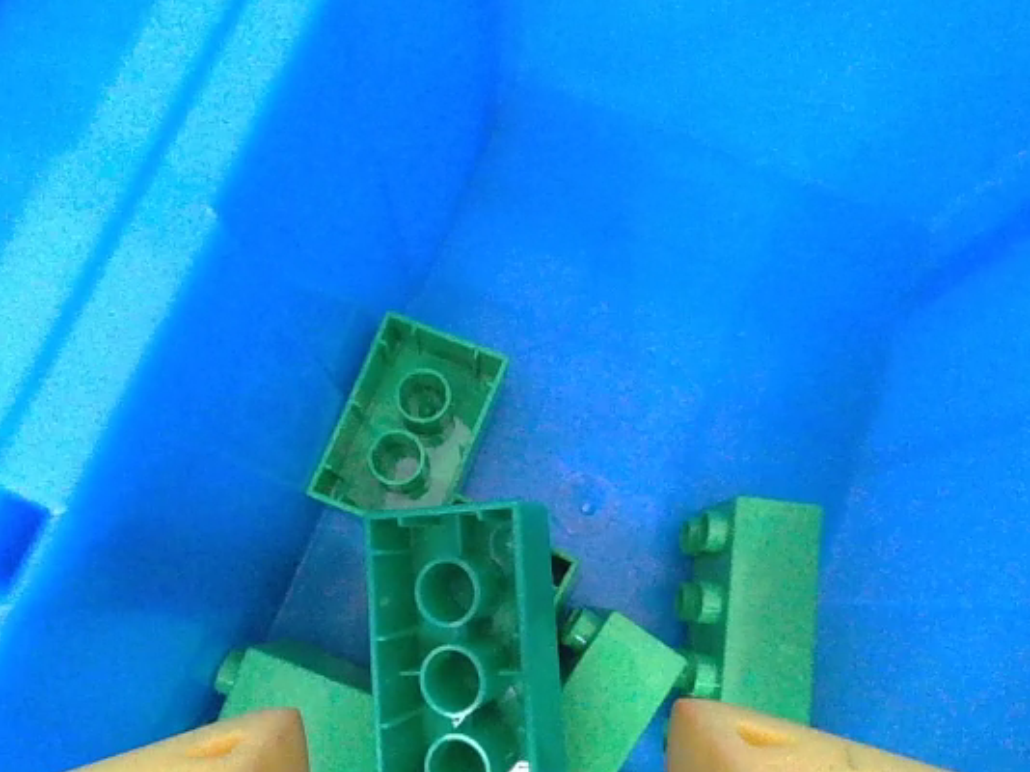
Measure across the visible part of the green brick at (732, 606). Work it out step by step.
Actual size ≈ 3.0 cm
Endpoints: (677, 603), (814, 612)
Size in the image = √((814 - 677)² + (612 - 603)²) = 137 px
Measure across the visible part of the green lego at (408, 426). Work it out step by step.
Actual size ≈ 3.1 cm
Endpoints: (347, 401), (470, 452)
Size in the image = √((470 - 347)² + (452 - 401)²) = 133 px
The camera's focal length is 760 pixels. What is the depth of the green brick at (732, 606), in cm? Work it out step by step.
Distance = focal length · actual size / size in the image = 760 · 3.0 / 137 = 16.6 cm
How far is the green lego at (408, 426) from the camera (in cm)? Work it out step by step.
Distance = focal length · actual size / size in the image = 760 · 3.1 / 133 = 17.7 cm
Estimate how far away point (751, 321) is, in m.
0.204
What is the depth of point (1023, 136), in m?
0.169
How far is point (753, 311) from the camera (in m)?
0.204
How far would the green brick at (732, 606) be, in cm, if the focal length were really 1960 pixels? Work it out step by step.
Distance = focal length · actual size / size in the image = 1960 · 3.0 / 137 = 42.9 cm
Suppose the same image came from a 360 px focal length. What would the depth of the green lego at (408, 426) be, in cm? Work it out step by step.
Distance = focal length · actual size / size in the image = 360 · 3.1 / 133 = 8.4 cm
